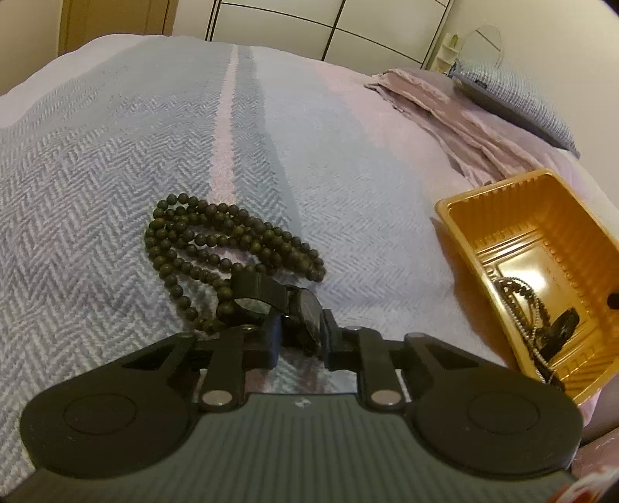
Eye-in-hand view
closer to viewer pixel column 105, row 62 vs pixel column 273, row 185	Pixel column 273, row 185.
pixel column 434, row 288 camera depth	24.7cm.
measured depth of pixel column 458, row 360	7.4cm.
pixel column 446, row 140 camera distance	63.8cm.
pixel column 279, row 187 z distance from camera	26.7cm.
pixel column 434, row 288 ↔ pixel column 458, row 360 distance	18.9cm.
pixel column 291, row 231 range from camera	22.5cm.
